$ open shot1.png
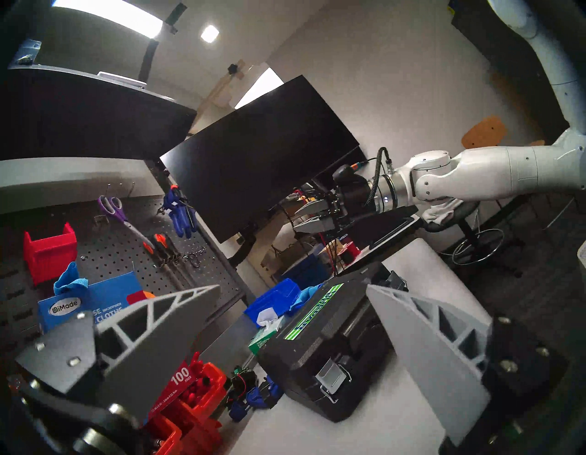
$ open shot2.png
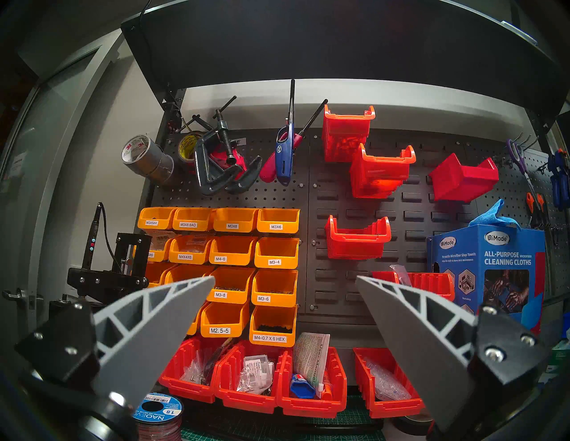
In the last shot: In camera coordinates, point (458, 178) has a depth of 42 cm.
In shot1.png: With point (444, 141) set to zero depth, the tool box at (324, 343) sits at -160 cm.
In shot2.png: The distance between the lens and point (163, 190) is 61 cm.
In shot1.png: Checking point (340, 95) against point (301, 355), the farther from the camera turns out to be point (340, 95).
